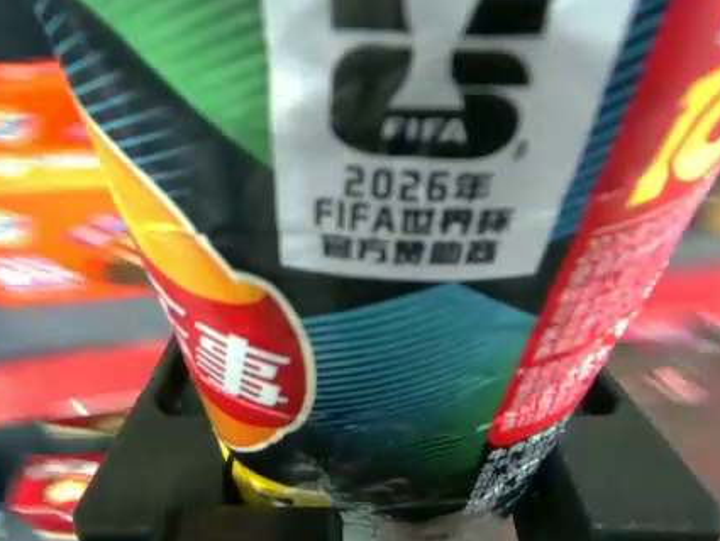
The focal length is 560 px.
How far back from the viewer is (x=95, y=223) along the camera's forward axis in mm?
332

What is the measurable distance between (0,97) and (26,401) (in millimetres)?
212

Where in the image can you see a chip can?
[432,214]

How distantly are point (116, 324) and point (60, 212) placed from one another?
0.08 metres

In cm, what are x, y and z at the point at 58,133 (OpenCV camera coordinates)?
(-21.8, -9.9, 38.4)

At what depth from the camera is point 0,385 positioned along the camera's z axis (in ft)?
1.13

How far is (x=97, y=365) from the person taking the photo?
0.36 meters

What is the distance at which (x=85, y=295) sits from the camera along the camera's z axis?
368 millimetres

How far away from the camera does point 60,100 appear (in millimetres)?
378

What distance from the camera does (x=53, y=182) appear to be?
31.0 cm

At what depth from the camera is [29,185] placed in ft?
1.00

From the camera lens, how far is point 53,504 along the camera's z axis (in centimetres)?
56.2

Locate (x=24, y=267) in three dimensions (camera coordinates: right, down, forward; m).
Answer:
(-0.218, -0.002, 0.345)
